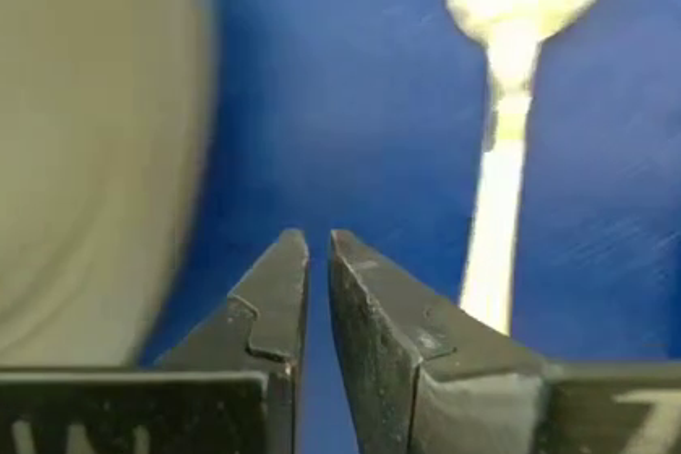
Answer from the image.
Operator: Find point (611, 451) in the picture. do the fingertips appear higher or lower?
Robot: higher
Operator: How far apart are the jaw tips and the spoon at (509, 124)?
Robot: 6.2 centimeters
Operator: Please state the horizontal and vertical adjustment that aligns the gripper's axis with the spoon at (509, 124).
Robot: right by 4.9 centimeters; up by 2.1 centimeters
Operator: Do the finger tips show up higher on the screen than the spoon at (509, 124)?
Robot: no
